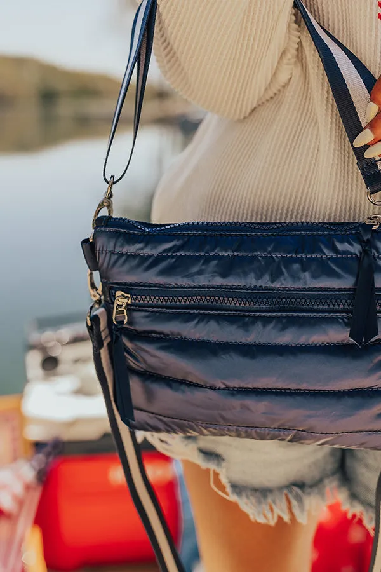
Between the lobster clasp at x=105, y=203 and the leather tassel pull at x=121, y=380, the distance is fifteen centimetres.
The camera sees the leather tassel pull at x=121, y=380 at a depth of sixty-six centimetres.
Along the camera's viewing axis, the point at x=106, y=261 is sixty-three centimetres out.
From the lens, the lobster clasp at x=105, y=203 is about sixty-four centimetres away.
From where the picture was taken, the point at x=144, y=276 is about sixty-two centimetres away.
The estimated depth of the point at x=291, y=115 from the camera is sixty-two centimetres.
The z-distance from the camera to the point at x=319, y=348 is sixty-one centimetres.
